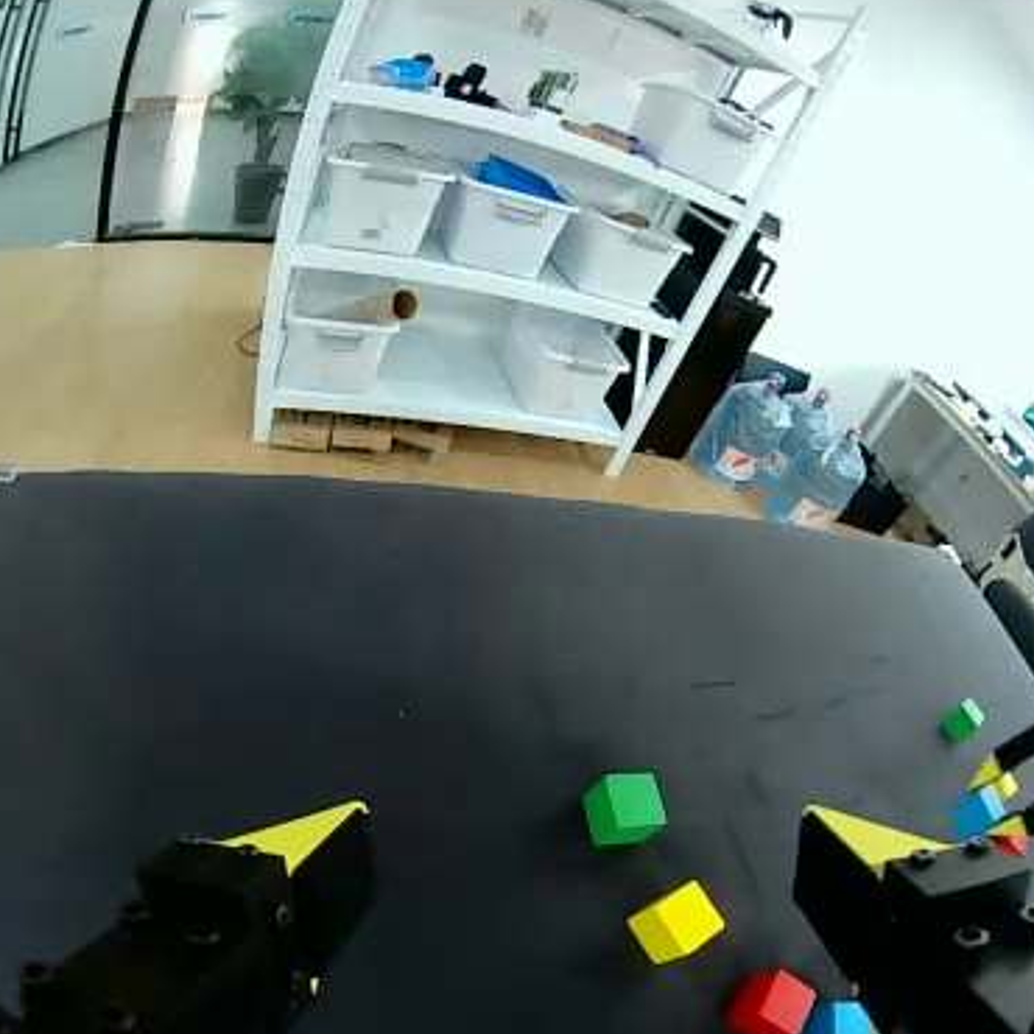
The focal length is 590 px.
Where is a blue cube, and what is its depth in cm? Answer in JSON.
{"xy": [839, 1027], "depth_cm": 23.1}
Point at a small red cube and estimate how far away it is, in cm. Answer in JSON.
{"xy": [769, 1013], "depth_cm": 22.9}
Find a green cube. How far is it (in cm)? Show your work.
Pixel: (621, 803)
Edges: (588, 812), (660, 806)
Size in the image = √((660 − 588)² + (812 − 806)²) = 72 px
True size ≈ 3.8 cm
Distance from the camera = focal length × true size / size in the image = 590 × 3.8 / 72 = 31.1 cm
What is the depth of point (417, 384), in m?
1.522
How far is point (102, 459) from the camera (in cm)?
111.7
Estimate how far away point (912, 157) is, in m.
1.598
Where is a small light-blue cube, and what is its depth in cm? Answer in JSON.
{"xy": [982, 809], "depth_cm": 33.2}
